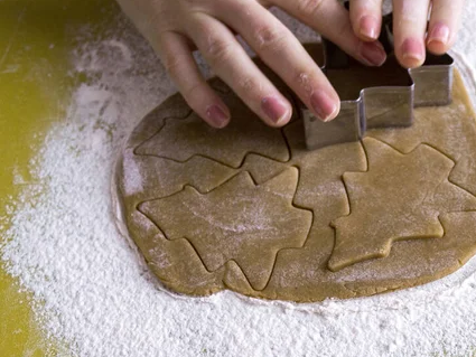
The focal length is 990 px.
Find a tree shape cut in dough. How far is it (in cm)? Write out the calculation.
Location: (235, 223)
Endpoints: (139, 209), (311, 223)
Size in pixels = √((311 − 139)² + (223 − 209)²) = 173 px
Real size ≈ 7.9 cm
Depth = focal length × real size / size in pixels = 990 × 7.9 / 173 = 45.2 cm
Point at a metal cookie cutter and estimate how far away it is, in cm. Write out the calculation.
Location: (376, 92)
Endpoints: (304, 120), (454, 62)
Size in pixels = √((454 − 304)² + (120 − 62)²) = 161 px
Real size ≈ 7.7 cm
Depth = focal length × real size / size in pixels = 990 × 7.7 / 161 = 47.3 cm
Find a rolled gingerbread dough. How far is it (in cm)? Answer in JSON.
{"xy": [307, 203], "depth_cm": 45.6}
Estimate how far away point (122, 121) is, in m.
0.51
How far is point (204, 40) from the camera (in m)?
0.47
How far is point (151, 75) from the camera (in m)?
0.53
